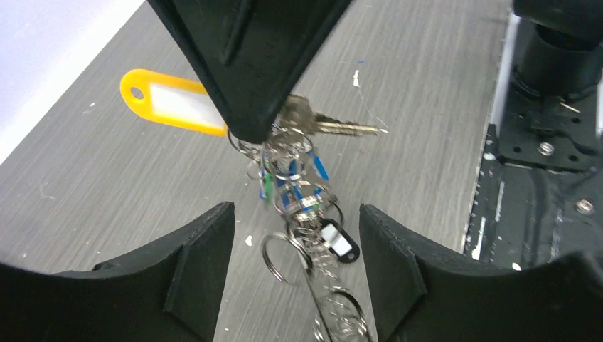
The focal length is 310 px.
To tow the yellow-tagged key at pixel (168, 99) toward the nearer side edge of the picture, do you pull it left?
yes
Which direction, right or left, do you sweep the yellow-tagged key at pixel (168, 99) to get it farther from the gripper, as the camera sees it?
left
